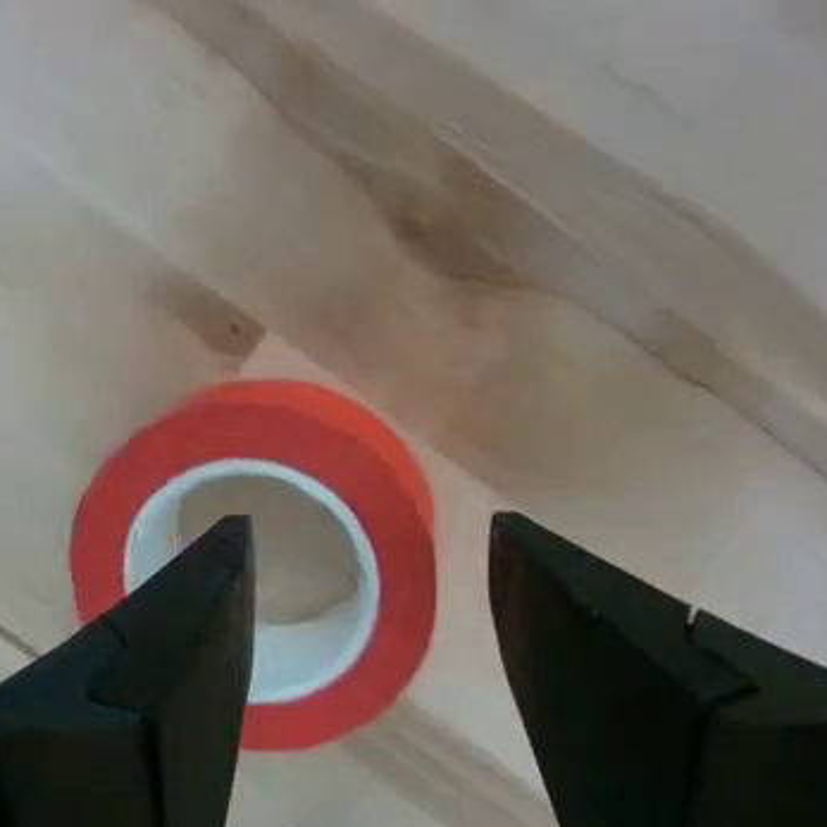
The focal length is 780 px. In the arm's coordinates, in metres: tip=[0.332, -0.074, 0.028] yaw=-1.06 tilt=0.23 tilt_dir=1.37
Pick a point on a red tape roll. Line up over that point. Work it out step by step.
Red tape roll: pixel (280, 430)
Going straight down, the gripper lands at: (398, 528)
Gap right in the image ≈ -0.018 m
Gap up in the image ≈ 0.015 m
Image right, in the arm's axes = (cos(yaw), sin(yaw)) = (cos(-1.06), sin(-1.06)) = (0.489, -0.872)
Image up, in the arm's axes = (-sin(yaw), cos(yaw)) = (0.872, 0.489)
Move = gap right × image right + gap up × image up = -0.018 × (0.489, -0.872) + 0.015 × (0.872, 0.489) = (0.004, 0.023) m
Goal = tip + move = (0.332, -0.074) + (0.004, 0.023) = (0.336, -0.051) m
Distance to move = √(0.004² + 0.023²) = 0.023 m
Already lined up (within 0.02 m)? 0.023 ≥ 0.02, so no
